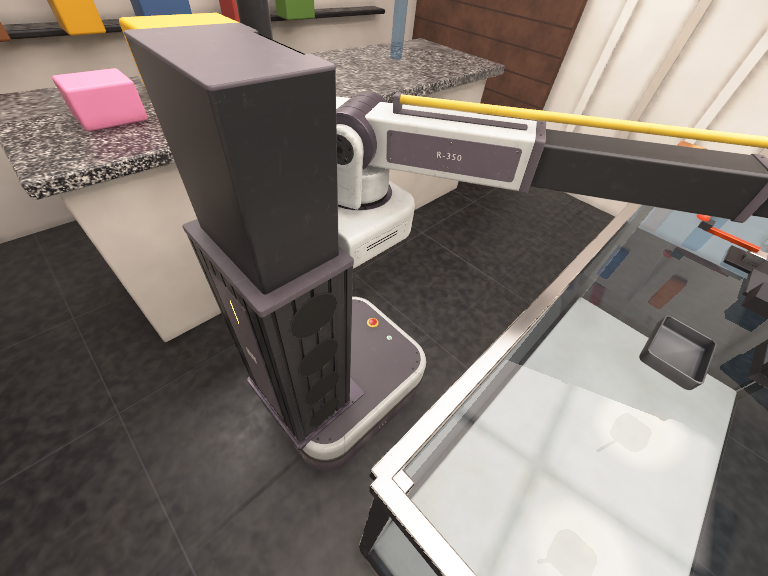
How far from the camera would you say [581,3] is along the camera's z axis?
6.808 feet

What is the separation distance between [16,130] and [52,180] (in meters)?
0.34

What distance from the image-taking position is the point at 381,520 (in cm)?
54.0

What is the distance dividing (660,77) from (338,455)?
272.0 cm

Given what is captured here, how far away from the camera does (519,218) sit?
2435 mm

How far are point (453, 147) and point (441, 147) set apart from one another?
21 millimetres

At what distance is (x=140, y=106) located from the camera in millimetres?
1079

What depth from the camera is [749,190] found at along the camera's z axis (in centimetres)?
49.1

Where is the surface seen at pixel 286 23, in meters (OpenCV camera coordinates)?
(-0.643, -1.746, 2.202)

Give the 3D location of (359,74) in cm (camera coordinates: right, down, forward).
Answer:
(-12.1, -105.6, 165.0)

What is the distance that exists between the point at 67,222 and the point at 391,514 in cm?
255.9

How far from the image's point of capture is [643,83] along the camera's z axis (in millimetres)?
2097

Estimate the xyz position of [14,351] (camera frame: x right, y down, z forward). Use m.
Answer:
(-1.575, 0.271, 1.422)

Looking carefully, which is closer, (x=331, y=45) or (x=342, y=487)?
(x=342, y=487)

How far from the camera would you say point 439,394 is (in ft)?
4.78

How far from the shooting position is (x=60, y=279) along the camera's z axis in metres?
1.70

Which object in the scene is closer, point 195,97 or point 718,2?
point 195,97

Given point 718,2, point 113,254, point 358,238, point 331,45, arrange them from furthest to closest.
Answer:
1. point 331,45
2. point 718,2
3. point 113,254
4. point 358,238

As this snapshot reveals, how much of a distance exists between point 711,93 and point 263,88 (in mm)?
2687

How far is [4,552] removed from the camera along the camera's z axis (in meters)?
1.00

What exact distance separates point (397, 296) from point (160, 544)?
4.368 ft

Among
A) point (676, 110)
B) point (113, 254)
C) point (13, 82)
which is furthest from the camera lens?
point (676, 110)

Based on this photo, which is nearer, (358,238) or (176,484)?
(358,238)
